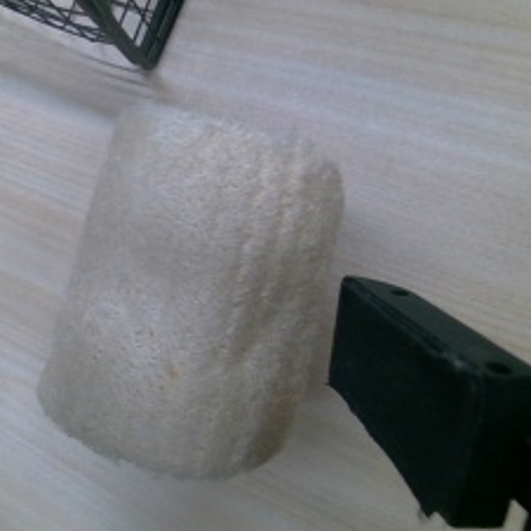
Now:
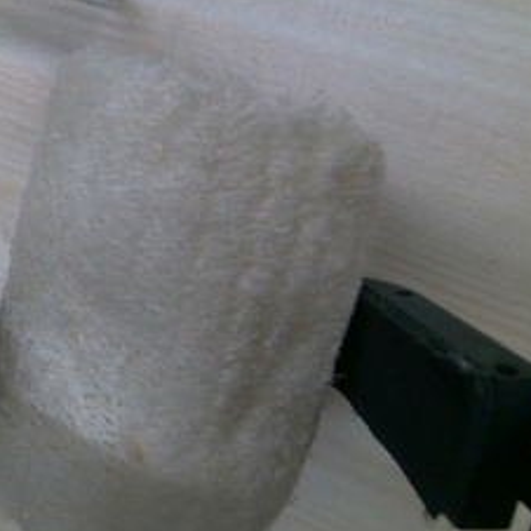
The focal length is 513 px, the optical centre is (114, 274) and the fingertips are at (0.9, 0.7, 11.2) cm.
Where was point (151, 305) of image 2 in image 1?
[184, 262]
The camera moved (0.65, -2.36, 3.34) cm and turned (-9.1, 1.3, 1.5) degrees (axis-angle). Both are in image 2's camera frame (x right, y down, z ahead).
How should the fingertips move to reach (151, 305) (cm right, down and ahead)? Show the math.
Same point in image 1: (184, 262)
Lens distortion: small
Corrected for the turn = (184, 262) rotated by (9.1, -1.3, -1.5) degrees = (172, 178)
Shift in y = 178 − 305 = -127 px
Pixels from centre = 178 − 274 = -96 px
Depth = (focal length × move down − pixels from centre × move ahead) / shift = (513 × (-2.36) − (-96) × 3.34) / (-127) = (-1210.68 − (-320.64)) / (-127) = -890.04 / (-127) = 7.0 cm
Right of the camera = (x − centre x) × depth / focal length = (151 − 114) × 7.0 / 513 = 0.5 cm
Down from the camera = (y − centre y) × depth / focal length = (305 − 274) × 7.0 / 513 = 0.4 cm
From the fingertips = (right, down, depth) − fingertips = (0.5, 0.4, 7.0) − (0.9, 0.7, 11.2) = (-0.4, -0.3, -4.2) cm
Between the fingers? maybe
